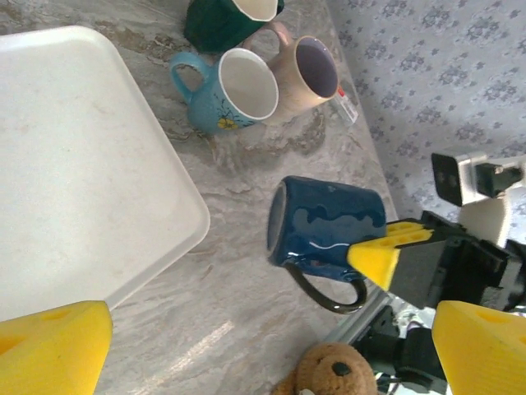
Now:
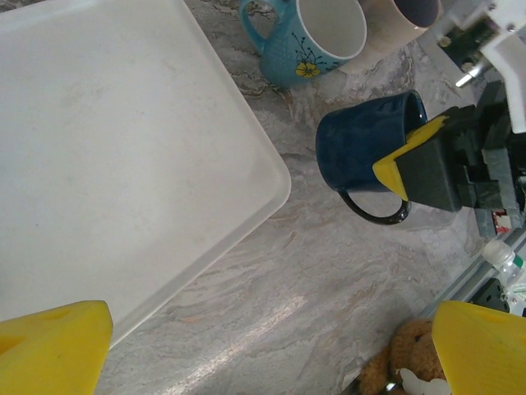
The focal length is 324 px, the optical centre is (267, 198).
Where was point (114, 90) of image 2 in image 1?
[41, 128]
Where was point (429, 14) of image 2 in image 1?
[330, 86]
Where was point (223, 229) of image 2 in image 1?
[142, 262]
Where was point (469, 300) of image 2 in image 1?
[367, 325]
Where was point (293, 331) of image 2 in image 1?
[206, 359]
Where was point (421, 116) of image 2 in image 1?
moved
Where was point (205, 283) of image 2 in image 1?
[120, 315]
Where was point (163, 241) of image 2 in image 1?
[80, 274]
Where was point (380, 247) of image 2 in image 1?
[291, 279]
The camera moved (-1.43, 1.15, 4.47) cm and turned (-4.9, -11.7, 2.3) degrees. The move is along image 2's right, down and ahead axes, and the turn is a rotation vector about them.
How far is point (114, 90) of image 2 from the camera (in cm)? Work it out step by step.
Match in image 1: (41, 128)
Lens distortion: small
With the camera's turn undone = (41, 128) rotated by (4.9, 11.7, -2.3) degrees = (122, 115)
Parallax in y = 115 - 90 = 25 px
Pixels from centre = 115 - 198 = -83 px
Depth = (focal length * move down - pixels from centre * move ahead) / parallax = (324 * 1.15 - (-83) * 4.47) / 25 = (372.6 - (-371.01)) / 25 = 743.61 / 25 = 29.7 cm
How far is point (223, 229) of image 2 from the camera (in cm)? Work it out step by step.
Match in image 1: (142, 262)
Lens distortion: small
With the camera's turn undone = (142, 262) rotated by (4.9, 11.7, -2.3) degrees = (216, 234)
Parallax in x = 216 - 223 = -7 px, too small to triangulate
Estimated depth ≈ 33.4 cm
